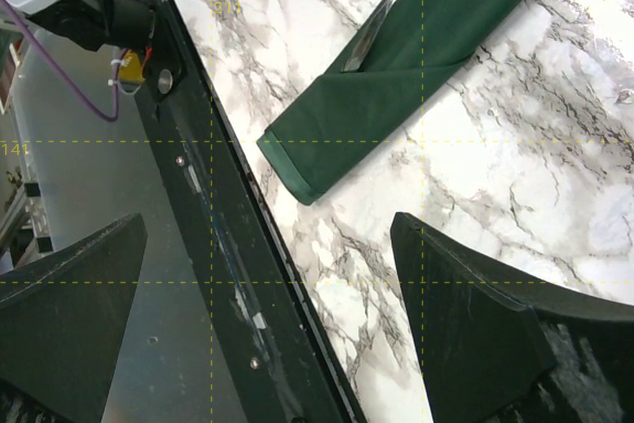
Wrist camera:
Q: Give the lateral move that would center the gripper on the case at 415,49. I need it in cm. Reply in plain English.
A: Just about 9.9 centimeters right.
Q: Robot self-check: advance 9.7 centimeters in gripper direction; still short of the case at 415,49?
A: yes
